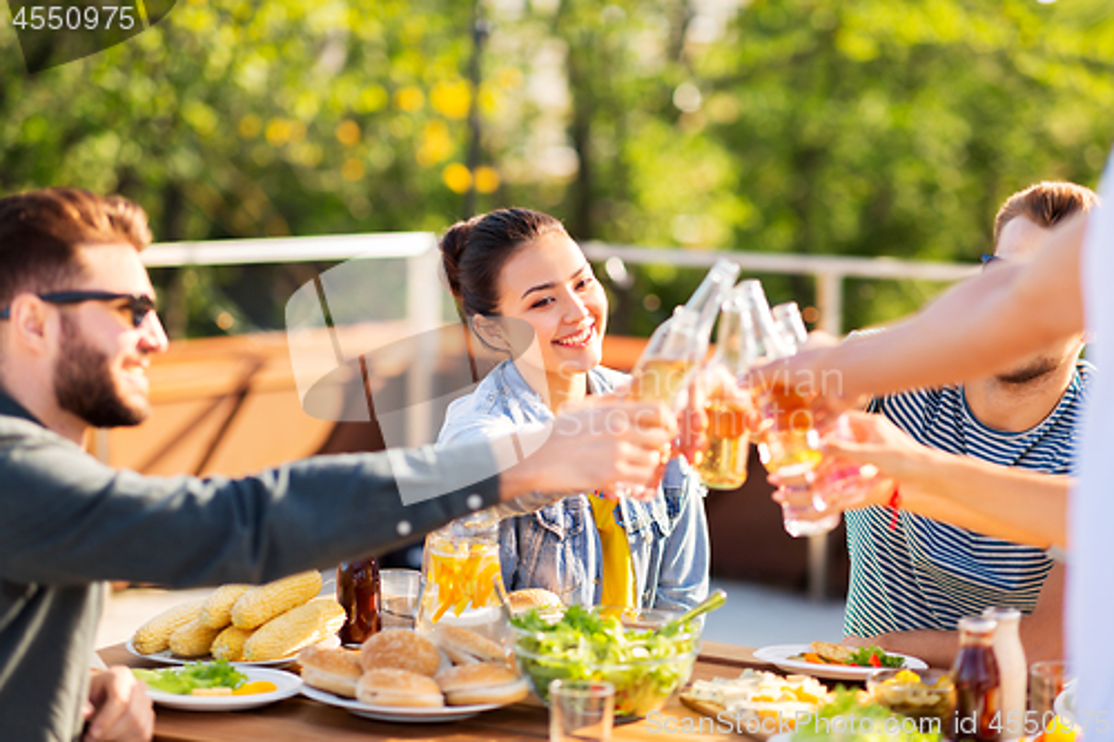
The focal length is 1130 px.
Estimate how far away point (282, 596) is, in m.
2.213
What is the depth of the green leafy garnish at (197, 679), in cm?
196.8
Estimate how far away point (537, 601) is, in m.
2.207
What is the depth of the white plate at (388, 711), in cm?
183.4
